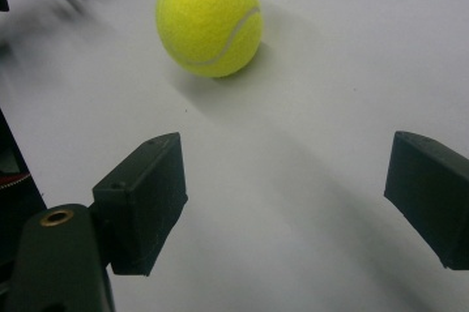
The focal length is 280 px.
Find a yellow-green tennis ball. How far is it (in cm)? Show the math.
Position in the image: (209, 28)
Edges: (161, 37), (259, 37)
Size in the image = 259 - 161 = 98 px
True size: about 5.7 cm
Distance from the camera = focal length * true size / size in the image = 280 * 5.7 / 98 = 16.3 cm
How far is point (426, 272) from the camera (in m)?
0.111
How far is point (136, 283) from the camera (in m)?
0.145
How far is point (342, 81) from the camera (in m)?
0.171
